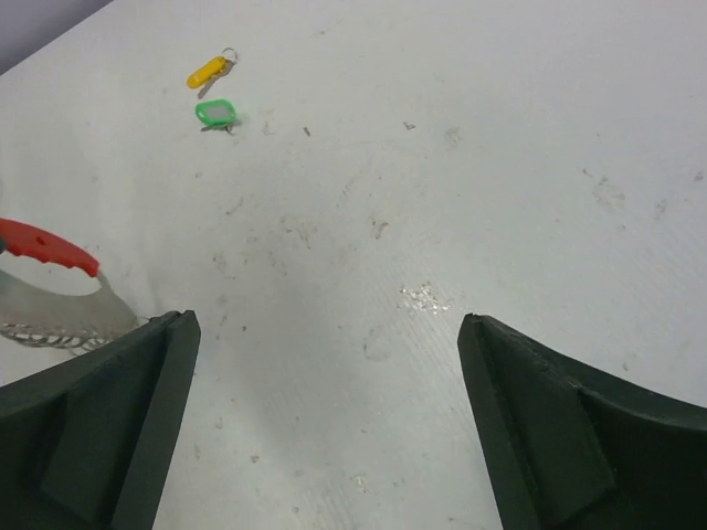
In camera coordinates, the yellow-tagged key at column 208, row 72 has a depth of 49.2 cm.
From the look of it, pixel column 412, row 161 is 38.5 cm from the camera.
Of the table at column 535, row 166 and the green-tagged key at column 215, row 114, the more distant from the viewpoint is the green-tagged key.
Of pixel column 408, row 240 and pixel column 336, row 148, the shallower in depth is pixel column 408, row 240.
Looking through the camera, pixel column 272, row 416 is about 32.8 cm away.
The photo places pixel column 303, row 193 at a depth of 40.1 cm.
